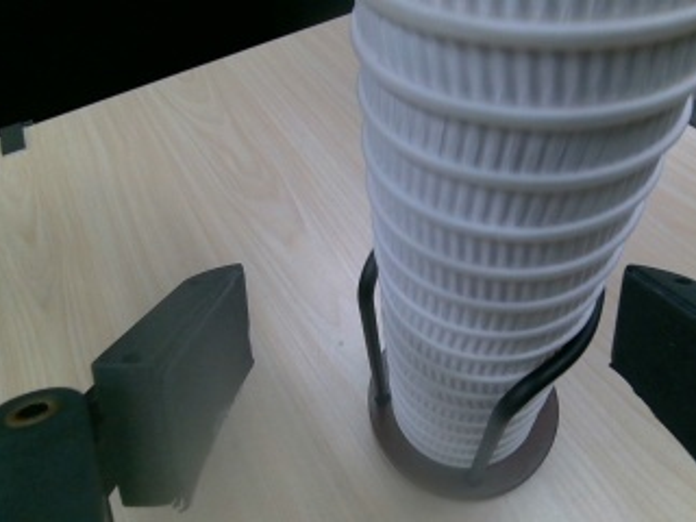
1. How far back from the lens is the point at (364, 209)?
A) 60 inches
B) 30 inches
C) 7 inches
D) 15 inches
D
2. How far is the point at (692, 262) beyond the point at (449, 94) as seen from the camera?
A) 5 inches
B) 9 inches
B
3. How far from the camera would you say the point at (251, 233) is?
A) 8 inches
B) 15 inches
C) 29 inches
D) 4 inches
B
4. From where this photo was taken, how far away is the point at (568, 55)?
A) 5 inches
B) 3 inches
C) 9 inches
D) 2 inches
B
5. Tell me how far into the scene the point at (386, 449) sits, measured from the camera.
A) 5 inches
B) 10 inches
B
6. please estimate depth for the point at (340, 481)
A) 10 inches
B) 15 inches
A
